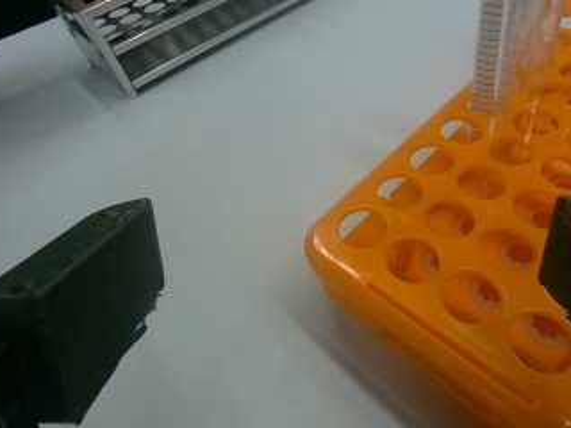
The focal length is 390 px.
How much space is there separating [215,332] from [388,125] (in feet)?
0.540

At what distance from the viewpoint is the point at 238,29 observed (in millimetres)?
364

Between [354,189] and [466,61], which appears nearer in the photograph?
[354,189]

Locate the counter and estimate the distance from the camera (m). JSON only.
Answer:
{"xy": [239, 179], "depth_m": 0.249}

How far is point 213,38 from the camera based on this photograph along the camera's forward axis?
35.5 centimetres

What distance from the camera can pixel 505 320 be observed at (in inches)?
4.31

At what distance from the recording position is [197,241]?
223 mm

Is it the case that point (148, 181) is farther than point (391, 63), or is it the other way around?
point (391, 63)

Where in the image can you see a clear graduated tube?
(516, 72)

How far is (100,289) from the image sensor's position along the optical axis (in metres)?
0.070

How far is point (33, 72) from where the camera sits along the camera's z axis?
416 millimetres

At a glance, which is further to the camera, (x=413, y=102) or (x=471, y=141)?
(x=413, y=102)

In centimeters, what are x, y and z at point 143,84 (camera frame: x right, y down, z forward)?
(-11.9, -11.0, 34.0)

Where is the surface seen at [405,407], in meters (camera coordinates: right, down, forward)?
(0.046, 0.075, 0.145)

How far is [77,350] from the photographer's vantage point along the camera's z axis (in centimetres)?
6.5

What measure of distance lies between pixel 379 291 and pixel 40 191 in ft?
0.850

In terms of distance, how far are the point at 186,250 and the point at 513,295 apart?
16.4 cm

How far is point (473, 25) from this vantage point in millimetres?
306

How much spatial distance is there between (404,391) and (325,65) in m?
0.253
